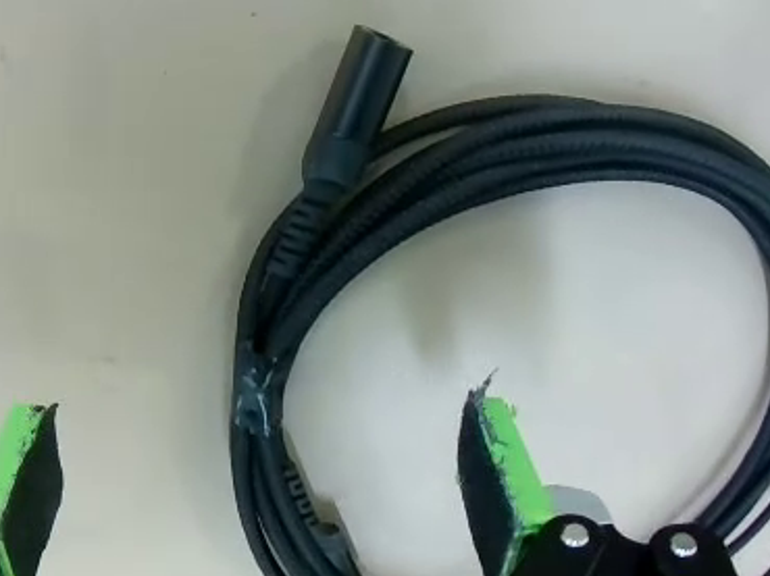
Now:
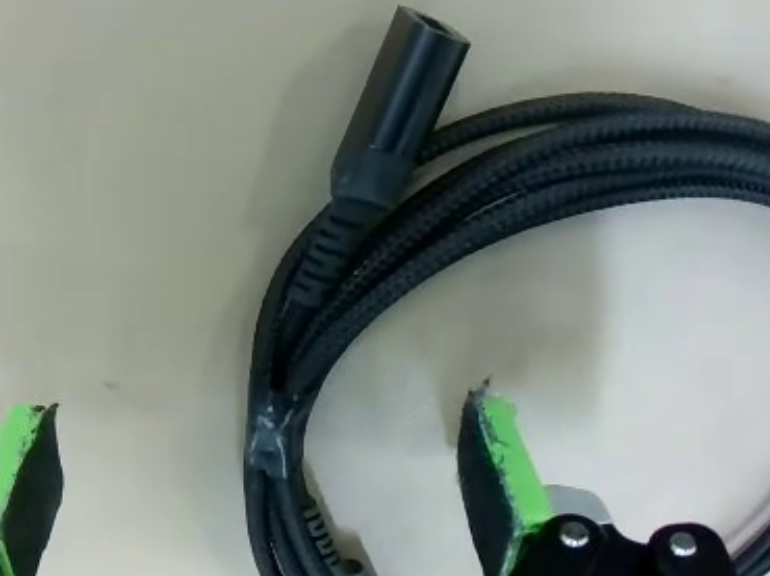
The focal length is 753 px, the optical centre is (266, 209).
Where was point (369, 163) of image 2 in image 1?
[333, 149]
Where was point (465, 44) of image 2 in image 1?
[408, 51]
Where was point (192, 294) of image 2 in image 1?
[184, 273]
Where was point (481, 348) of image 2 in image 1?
[436, 319]
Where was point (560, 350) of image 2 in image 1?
[507, 321]
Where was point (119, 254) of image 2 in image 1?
[121, 238]
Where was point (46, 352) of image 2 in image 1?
[54, 329]
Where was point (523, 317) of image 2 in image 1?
[472, 290]
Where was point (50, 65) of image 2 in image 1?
[66, 74]
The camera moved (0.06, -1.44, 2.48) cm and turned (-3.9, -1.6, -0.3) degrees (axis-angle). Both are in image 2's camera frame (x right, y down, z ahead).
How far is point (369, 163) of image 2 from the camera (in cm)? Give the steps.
Match in image 1: (333, 149)
Lens distortion: small
Corrected for the turn = (333, 149) rotated by (3.9, 1.6, 0.3) degrees = (355, 97)
Parallax in y = 97 - 163 = -66 px
Pixels from centre = 97 - 209 = -112 px
Depth = (focal length * move down - pixels from centre * move ahead) / parallax = (753 * (-1.44) - (-112) * 2.48) / (-66) = (-1084.32 - (-277.76)) / (-66) = -806.56 / (-66) = 12.2 cm
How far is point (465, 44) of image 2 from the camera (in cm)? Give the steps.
Match in image 1: (408, 51)
Lens distortion: too large to triangulate
Depth by eye ≈ 11.4 cm
